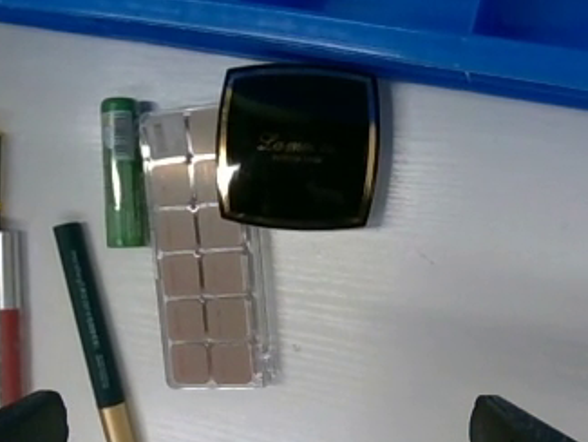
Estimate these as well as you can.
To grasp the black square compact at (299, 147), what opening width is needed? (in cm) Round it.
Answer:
about 7cm
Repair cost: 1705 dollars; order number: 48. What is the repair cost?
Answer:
The repair cost is 1705 dollars.
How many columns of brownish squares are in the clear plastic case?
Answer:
Two columns
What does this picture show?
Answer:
A black square compact with gold trim, a clear case of brownish squares, a green tube, a dark green pencil and part of a red tube lie on a white surface beside a blue plastic tray.
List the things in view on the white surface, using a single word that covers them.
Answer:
Cosmetics
